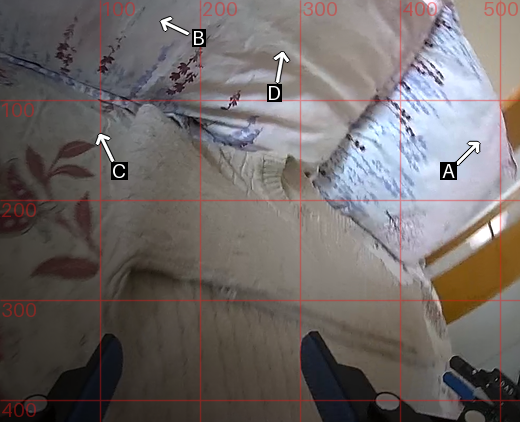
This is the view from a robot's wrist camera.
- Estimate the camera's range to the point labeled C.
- 23.1 centimeters
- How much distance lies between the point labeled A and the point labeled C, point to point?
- 57.1 centimeters
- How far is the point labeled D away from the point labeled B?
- 10.9 centimeters
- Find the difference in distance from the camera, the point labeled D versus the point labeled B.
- 5.7 centimeters
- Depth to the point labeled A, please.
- 47.6 centimeters
